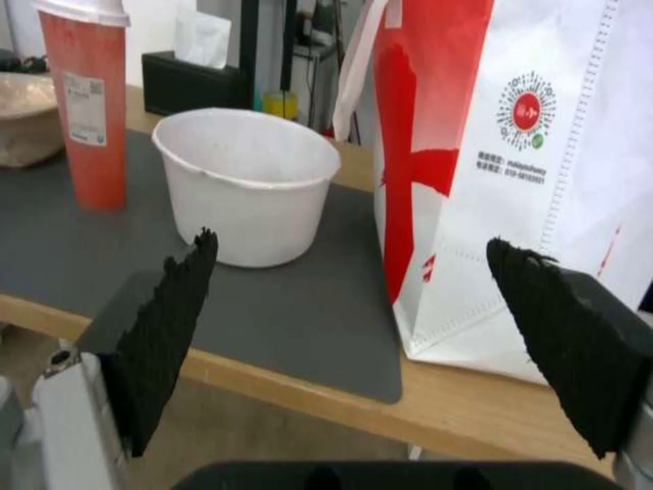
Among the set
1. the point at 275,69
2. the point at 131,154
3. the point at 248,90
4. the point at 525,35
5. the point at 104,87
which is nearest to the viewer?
the point at 525,35

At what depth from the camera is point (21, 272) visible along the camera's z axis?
324 millimetres

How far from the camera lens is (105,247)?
1.230 ft

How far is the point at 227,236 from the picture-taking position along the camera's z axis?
1.205 feet

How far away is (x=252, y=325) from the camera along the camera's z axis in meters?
0.33

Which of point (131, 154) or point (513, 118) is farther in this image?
point (131, 154)

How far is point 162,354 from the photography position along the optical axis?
8.6cm

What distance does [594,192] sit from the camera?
0.28m

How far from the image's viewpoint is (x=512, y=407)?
32.0 cm

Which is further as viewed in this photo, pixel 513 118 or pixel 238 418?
pixel 238 418

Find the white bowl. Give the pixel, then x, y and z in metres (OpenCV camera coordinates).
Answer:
(246, 184), at (-0.081, -0.044, 0.331)

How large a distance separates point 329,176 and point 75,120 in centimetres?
29.5

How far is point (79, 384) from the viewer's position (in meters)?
0.06

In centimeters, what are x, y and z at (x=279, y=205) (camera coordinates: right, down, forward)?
(-5.1, -3.1, 35.7)

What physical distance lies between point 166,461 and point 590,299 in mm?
1192

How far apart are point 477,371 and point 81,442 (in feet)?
1.18

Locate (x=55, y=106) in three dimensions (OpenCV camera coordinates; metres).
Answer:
(-0.377, -0.142, 0.455)

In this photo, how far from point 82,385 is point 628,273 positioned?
1.287 ft
